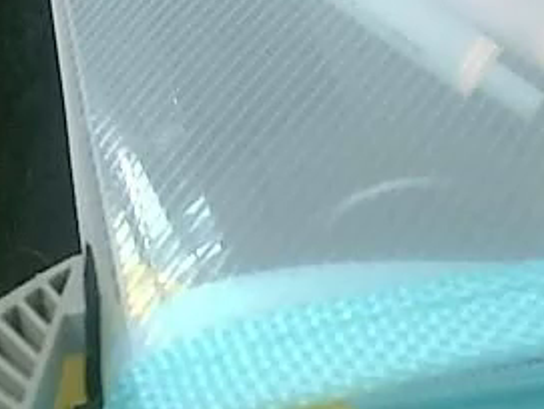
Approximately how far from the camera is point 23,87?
0.790ft

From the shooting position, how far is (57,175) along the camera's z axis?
24.0 cm

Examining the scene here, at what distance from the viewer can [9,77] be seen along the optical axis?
23.9 centimetres

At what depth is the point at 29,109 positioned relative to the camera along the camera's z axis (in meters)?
0.238

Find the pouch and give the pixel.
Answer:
[376,71]
